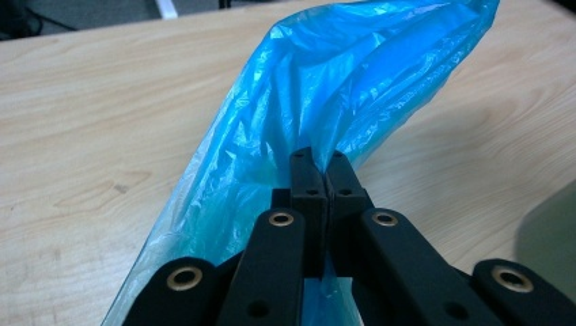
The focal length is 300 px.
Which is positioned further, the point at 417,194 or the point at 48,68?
the point at 48,68

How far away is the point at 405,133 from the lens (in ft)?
0.883

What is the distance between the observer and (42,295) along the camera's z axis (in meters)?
0.166

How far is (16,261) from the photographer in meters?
0.175

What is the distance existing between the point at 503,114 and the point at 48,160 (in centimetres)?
40.8

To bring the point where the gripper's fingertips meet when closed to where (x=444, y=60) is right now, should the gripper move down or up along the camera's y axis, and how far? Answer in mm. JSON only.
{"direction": "up", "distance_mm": 49}

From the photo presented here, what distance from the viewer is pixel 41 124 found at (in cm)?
23.1

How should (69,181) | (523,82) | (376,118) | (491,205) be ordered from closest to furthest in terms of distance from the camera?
(376,118) < (69,181) < (491,205) < (523,82)

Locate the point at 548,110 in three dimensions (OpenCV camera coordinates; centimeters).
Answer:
(27.8, -5.6, 31.3)

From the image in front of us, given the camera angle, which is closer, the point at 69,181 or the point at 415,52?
the point at 415,52

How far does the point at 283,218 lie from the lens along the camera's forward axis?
0.244ft

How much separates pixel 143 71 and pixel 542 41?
0.501 meters

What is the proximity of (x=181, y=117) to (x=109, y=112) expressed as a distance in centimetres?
5.9

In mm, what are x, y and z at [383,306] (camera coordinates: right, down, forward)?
(20, 31, 63)

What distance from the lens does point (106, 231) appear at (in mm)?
190

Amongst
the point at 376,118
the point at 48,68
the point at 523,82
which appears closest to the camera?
the point at 376,118

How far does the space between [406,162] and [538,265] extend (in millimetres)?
116

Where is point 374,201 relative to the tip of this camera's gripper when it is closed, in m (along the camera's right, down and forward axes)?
(0.056, 0.022, 0.111)

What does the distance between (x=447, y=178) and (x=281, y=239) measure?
0.738 ft

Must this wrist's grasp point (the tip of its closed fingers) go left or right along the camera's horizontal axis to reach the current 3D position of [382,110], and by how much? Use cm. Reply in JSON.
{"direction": "right", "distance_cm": 2.8}

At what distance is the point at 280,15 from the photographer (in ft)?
1.181

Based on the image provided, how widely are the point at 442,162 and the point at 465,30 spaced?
15.4cm

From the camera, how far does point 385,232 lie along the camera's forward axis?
67 mm

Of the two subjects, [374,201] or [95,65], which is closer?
[374,201]

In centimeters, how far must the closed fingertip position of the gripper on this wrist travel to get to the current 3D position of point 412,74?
6.0

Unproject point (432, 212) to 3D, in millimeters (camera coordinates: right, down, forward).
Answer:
(111, 38, 225)

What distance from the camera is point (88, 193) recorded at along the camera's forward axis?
0.203 metres
